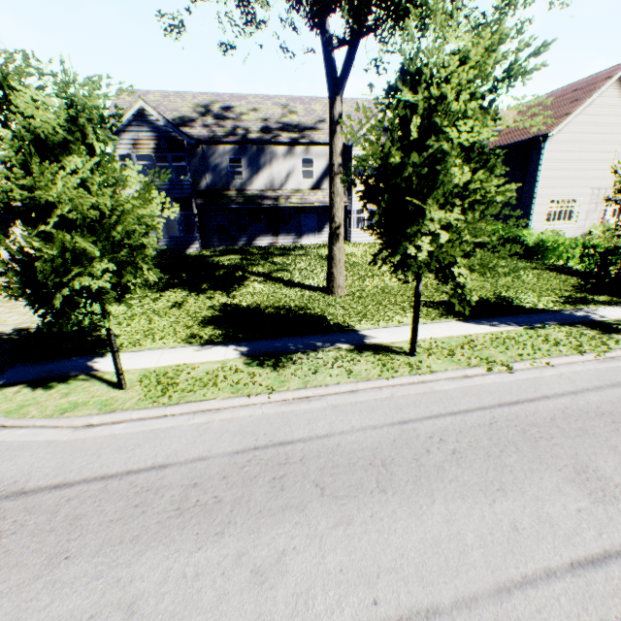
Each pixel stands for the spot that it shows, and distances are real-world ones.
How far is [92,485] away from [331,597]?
12.3 ft

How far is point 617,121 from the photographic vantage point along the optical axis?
21.8 meters

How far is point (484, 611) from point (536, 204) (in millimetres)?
26587

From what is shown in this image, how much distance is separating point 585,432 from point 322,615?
531 cm

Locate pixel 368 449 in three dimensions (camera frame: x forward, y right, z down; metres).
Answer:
(5.14, 0.96, 2.31)

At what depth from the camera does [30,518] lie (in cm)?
411

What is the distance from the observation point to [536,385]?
688 cm

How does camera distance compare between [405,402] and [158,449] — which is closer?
[158,449]

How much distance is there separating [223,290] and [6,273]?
814cm

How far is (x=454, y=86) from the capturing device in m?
5.72

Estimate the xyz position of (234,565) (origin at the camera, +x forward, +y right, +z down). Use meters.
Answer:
(3.49, -0.86, 2.86)

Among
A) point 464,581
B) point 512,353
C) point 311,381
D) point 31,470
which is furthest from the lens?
point 512,353

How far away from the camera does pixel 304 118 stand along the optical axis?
23.2 metres

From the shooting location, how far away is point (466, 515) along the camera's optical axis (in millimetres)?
3984

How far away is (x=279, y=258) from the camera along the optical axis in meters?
18.7

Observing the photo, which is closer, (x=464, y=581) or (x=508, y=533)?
(x=464, y=581)

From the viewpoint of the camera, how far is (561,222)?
1077 inches

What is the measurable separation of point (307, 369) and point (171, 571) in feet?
15.3

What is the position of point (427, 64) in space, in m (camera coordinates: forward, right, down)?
(5.96, 2.24, -4.72)

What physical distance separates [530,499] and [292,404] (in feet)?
13.4

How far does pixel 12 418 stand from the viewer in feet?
19.8

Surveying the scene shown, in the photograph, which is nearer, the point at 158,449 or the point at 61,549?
the point at 61,549

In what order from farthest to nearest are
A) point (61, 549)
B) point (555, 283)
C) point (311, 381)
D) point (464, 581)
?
point (555, 283)
point (311, 381)
point (61, 549)
point (464, 581)
